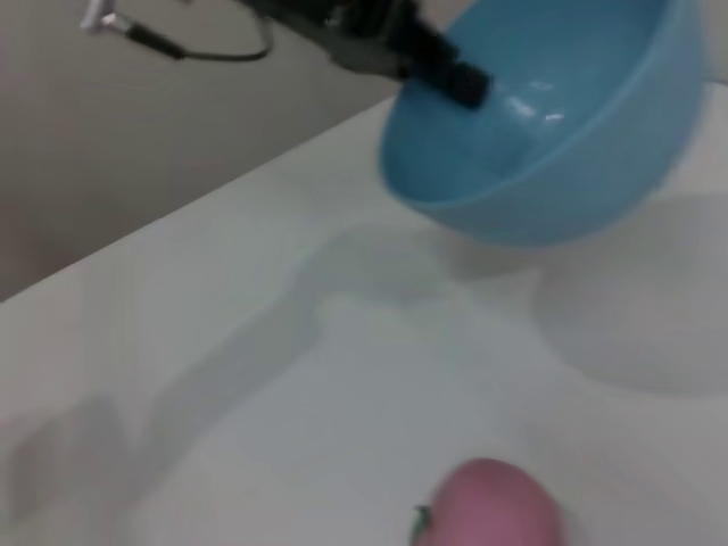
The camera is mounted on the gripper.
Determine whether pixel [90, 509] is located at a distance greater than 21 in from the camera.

no

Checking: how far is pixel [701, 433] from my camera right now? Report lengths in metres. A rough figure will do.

The camera is 0.31 m from pixel [701, 433].

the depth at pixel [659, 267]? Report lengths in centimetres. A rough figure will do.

That's 40 cm.

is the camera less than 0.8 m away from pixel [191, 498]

yes

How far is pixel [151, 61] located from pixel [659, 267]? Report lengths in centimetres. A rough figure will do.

approx 88 cm

